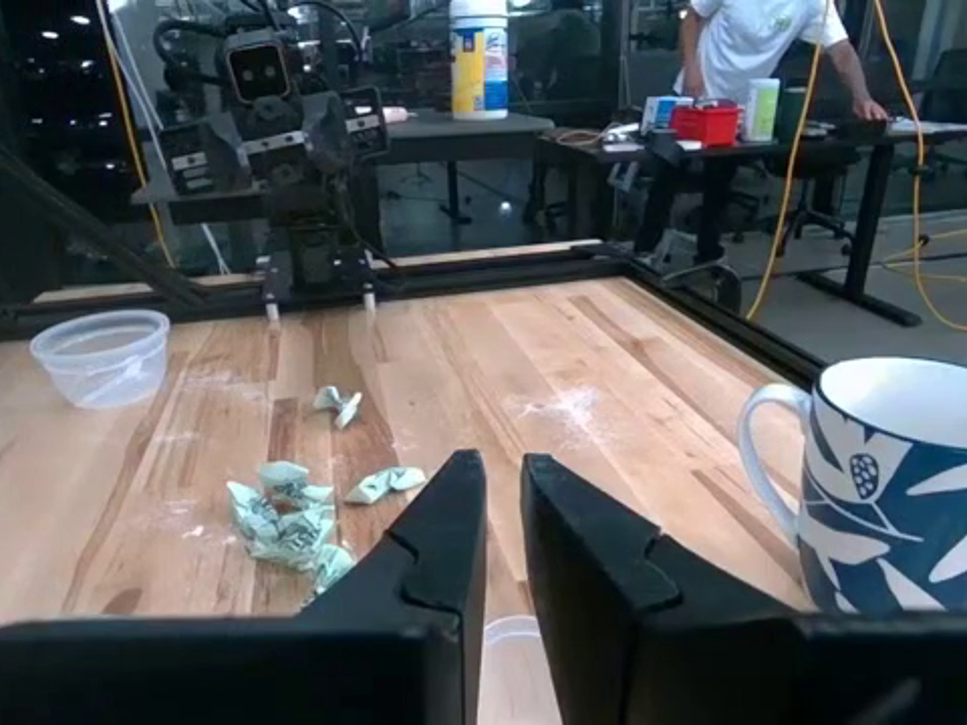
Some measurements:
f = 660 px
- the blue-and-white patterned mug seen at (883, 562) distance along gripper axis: 12.2cm
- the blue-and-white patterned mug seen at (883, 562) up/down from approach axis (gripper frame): 11.1cm down
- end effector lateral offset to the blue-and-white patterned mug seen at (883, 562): 16.6cm to the right
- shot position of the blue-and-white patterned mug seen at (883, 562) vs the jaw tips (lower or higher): lower
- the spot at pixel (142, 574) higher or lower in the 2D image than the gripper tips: lower
